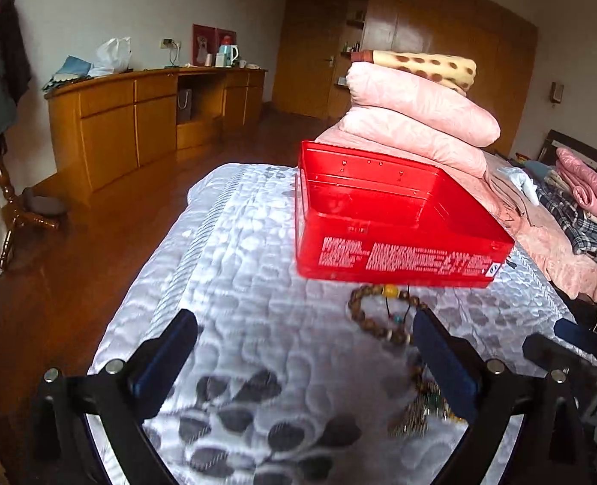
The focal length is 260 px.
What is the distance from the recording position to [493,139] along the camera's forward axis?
0.773 metres

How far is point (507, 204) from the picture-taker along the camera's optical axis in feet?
2.422

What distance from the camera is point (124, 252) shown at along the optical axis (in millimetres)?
927

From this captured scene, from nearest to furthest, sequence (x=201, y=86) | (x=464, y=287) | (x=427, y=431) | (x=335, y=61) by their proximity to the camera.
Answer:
(x=427, y=431)
(x=464, y=287)
(x=201, y=86)
(x=335, y=61)

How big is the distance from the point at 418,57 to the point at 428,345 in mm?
1121

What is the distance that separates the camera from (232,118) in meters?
2.233

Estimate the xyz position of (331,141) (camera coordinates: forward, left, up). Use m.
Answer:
(0.854, -0.112, 0.347)

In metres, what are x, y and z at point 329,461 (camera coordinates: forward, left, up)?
(0.114, -0.017, -0.129)

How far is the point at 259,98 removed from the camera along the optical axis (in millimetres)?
2581

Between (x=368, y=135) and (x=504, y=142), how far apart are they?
3.063 m

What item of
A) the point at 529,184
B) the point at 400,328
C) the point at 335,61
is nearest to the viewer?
the point at 400,328

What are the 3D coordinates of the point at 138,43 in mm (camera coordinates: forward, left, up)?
(1265, 1211, 1472)

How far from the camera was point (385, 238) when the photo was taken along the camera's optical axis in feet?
0.702

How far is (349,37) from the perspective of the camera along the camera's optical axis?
2755 millimetres

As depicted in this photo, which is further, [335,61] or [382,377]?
[335,61]

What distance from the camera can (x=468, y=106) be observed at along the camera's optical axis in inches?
30.08

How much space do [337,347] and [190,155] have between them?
6.430 ft

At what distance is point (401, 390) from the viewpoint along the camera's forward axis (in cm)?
15.8

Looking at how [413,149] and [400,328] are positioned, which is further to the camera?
[413,149]

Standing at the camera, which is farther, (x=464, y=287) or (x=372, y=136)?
(x=372, y=136)

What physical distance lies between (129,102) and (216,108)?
1.021m

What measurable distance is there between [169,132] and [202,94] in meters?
0.682

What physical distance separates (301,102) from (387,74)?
3.187m
